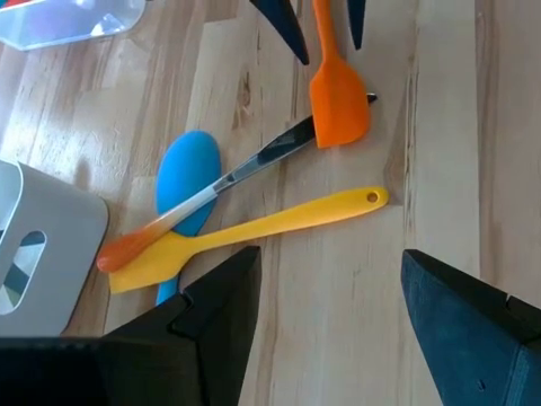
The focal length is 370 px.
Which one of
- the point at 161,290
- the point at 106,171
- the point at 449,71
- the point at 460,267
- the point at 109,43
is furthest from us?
the point at 109,43

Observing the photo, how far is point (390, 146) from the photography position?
0.793ft

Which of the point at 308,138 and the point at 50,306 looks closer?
the point at 308,138

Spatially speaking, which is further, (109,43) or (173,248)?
(109,43)

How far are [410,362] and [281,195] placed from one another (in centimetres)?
13.6

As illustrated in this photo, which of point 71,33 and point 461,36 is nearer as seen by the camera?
point 461,36

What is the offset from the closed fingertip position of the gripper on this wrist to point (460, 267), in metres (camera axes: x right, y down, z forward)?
(0.095, 0.018, 0.100)

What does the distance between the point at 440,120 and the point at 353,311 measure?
137 mm

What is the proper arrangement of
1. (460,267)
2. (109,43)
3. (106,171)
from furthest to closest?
(109,43) → (106,171) → (460,267)

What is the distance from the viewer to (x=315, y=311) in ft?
0.769

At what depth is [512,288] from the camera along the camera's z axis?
0.196 m

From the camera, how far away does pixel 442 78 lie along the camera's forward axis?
23.9cm

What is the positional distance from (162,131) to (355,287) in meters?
0.207

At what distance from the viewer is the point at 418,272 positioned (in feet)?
0.290

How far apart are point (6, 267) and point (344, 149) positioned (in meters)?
0.236

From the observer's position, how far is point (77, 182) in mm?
343

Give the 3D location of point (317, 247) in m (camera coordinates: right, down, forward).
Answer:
(0.032, 0.030, 0.244)

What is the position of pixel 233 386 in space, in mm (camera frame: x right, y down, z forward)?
(-8, 41, 82)

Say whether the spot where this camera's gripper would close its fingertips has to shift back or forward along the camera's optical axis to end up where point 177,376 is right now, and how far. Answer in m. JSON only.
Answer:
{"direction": "back", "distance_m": 0.054}

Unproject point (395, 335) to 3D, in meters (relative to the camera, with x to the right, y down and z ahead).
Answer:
(0.075, 0.079, 0.213)

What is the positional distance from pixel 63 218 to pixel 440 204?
264mm

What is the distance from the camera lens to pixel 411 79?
247 mm

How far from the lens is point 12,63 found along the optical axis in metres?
0.425

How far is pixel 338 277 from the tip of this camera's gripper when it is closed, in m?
0.131

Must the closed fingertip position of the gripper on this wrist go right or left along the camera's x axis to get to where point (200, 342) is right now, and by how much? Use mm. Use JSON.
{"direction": "left", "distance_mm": 30}

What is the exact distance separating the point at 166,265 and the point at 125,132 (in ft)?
0.459

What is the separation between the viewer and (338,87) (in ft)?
0.818
